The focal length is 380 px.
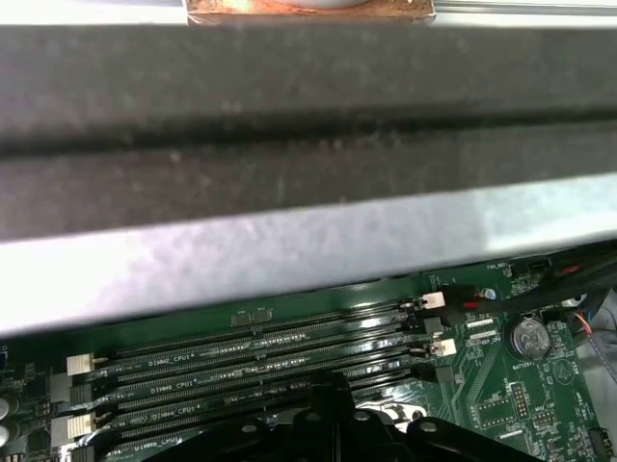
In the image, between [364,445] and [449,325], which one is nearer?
[364,445]

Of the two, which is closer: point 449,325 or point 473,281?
point 449,325

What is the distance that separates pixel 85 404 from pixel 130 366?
0.02 meters

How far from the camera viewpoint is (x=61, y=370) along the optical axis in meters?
0.15

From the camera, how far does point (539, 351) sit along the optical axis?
0.18m

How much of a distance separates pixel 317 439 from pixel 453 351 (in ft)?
0.30

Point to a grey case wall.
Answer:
(289,249)

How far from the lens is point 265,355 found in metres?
0.16

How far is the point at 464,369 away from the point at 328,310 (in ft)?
0.24

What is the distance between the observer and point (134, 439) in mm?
146

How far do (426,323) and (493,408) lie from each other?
0.190 feet

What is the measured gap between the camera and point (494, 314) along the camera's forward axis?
191 millimetres

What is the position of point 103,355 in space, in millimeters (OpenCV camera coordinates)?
(-79, 46, 146)

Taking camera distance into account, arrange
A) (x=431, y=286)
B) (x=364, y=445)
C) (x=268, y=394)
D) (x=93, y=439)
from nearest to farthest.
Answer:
(x=364, y=445), (x=93, y=439), (x=268, y=394), (x=431, y=286)

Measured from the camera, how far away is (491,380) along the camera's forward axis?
18.2 centimetres

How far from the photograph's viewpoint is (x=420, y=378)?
0.569 feet

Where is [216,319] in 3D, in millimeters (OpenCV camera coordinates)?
(-40, 36, 163)

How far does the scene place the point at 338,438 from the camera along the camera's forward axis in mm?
104
